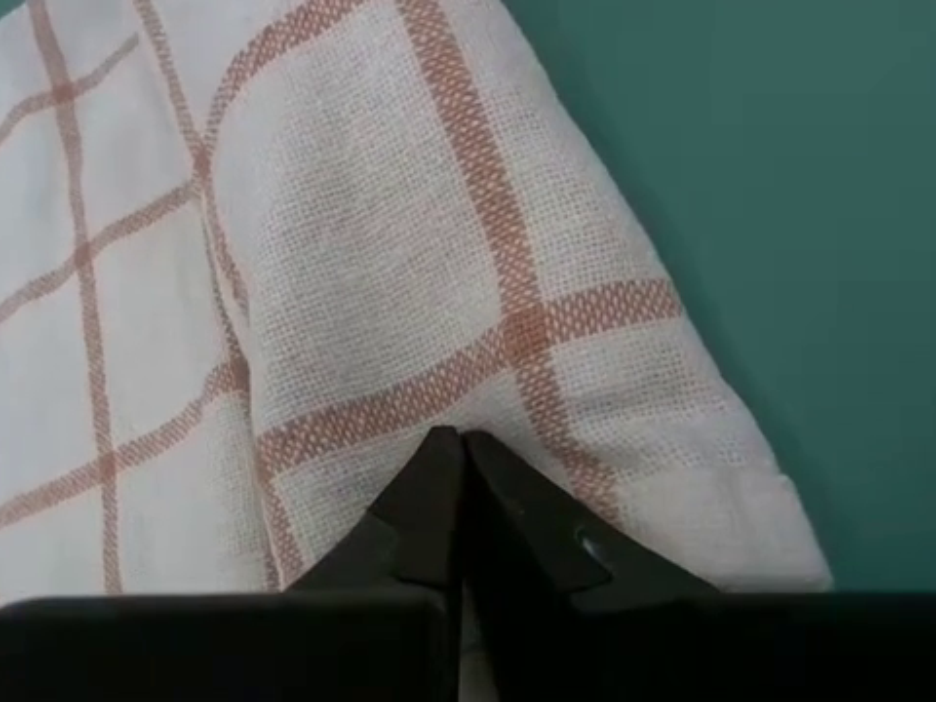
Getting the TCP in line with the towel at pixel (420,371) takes 0.008 metres to the left and 0.015 metres up.
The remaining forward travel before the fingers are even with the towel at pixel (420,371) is 0.007 metres.
